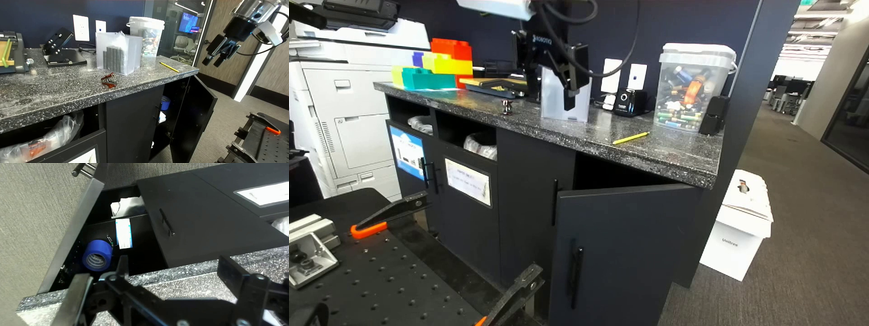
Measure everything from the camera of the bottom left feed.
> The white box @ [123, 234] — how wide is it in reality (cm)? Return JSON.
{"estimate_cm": 6.0}
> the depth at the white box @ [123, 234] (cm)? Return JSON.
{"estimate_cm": 66.0}
